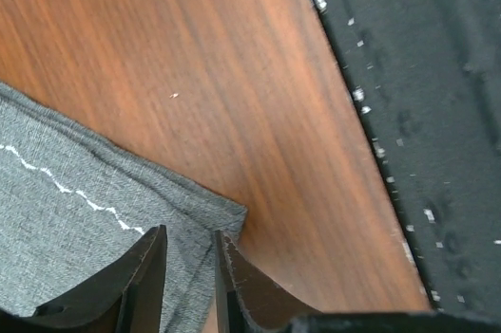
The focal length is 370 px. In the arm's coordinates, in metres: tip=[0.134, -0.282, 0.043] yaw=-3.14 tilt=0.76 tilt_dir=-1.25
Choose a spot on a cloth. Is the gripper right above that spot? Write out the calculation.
Cloth: at (21, 202)
Spot straight below the gripper: (209, 221)
Offset right in the picture ≈ -0.102 m
Offset up in the picture ≈ 0.004 m
Picture right, in the arm's axes = (cos(yaw), sin(yaw)) = (cos(-3.14), sin(-3.14)) = (-1.000, -0.002)
Picture up, in the arm's axes = (-sin(yaw), cos(yaw)) = (0.002, -1.000)
Move = offset right × picture right + offset up × picture up = -0.102 × (-1.000, -0.002) + 0.004 × (0.002, -1.000) = (0.102, -0.004) m
Goal = tip + move = (0.134, -0.282) + (0.102, -0.004) = (0.236, -0.286) m
Distance to move = √(0.102² + (-0.004)²) = 0.102 m
Lined up (within 0.02 m)? 0.102 ≥ 0.02, so no
